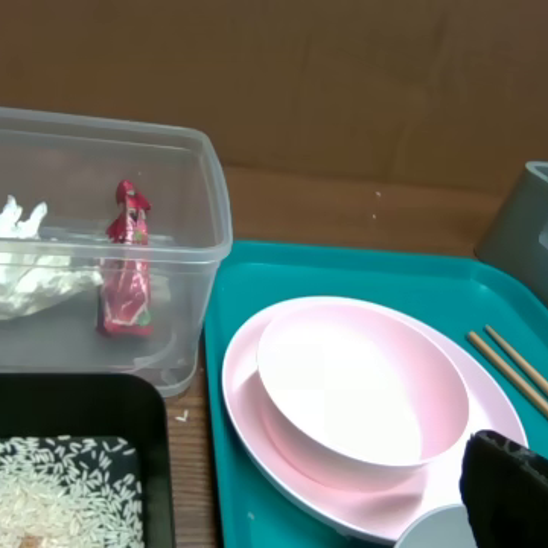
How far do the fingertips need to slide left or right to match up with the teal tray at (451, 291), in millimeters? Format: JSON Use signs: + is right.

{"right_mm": 203}

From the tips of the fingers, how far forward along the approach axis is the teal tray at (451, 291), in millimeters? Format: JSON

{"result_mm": 328}

